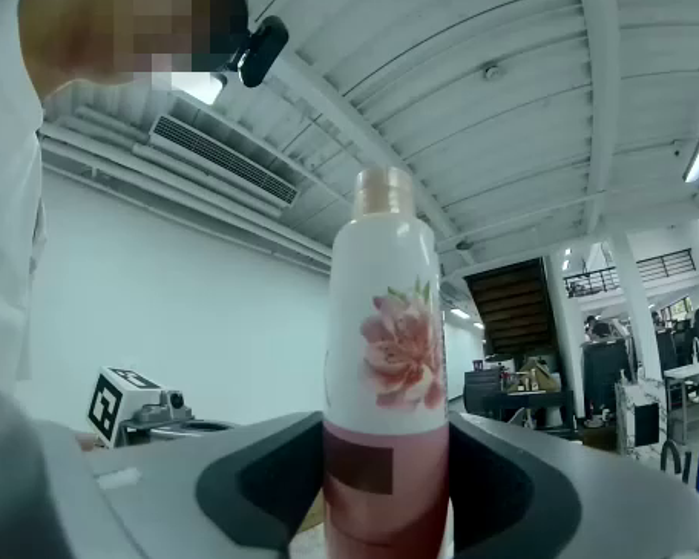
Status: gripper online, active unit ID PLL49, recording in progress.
[request] how far away is the spot at pixel [327, 109] from the camera in this shot
In m, please. Round it. Tell me briefly.
[reply] About 1.3 meters from the camera.
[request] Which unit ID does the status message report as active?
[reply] Unit ID PLL49
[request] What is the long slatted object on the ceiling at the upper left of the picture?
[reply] It is an air vent or air-conditioning unit with a slatted grille.
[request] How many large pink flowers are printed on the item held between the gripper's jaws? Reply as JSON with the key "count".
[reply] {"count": 1}
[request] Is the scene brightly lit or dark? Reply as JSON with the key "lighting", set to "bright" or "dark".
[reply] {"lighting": "bright"}
